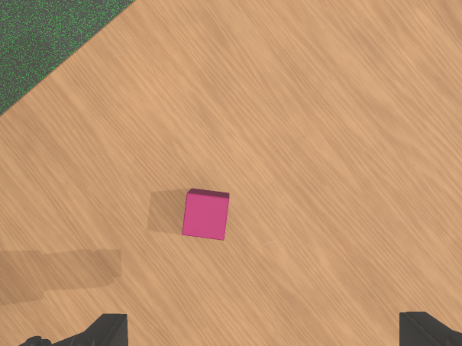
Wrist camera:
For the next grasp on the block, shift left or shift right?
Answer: Left
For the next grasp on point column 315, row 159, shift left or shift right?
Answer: Right
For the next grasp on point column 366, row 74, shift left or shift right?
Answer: Right
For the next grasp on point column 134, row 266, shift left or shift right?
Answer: Left
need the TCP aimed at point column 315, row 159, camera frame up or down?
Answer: Up
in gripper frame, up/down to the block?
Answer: Up 2.3 cm
